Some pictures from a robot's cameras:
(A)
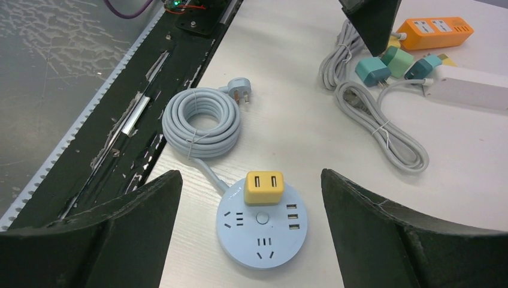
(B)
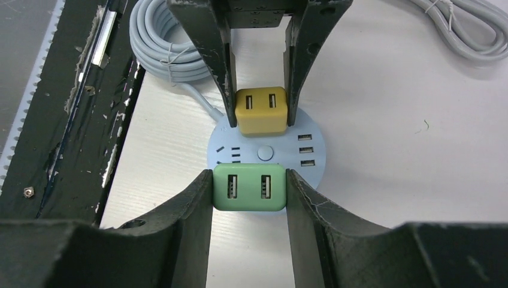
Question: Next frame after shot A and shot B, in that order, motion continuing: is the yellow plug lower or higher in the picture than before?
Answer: Higher

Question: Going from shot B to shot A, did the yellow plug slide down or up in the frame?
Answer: Down

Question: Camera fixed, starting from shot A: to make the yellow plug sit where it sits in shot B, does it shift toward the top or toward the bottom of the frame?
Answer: Toward the top

